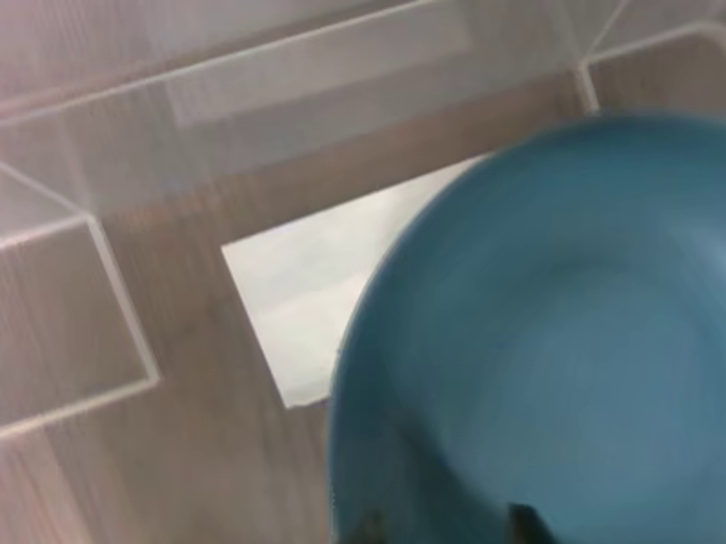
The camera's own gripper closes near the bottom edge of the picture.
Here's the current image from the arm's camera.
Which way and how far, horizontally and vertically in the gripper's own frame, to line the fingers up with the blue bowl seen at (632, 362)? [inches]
right 3.2, down 1.6

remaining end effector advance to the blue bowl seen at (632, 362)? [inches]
5.5

